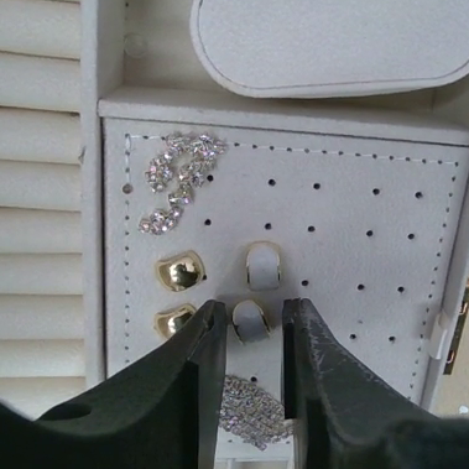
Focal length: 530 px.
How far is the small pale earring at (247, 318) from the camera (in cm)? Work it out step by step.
Real span ≈ 1.2 cm
Edge pixels: (240, 304), (258, 340)
Span in the image = sqrt((258 - 240)^2 + (340 - 304)^2) = 40 px
Distance = focal length * real span / span in the image = 530 * 1.2 / 40 = 15.9 cm
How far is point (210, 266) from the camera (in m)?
0.146
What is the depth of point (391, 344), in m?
0.159
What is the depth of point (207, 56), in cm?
11.7
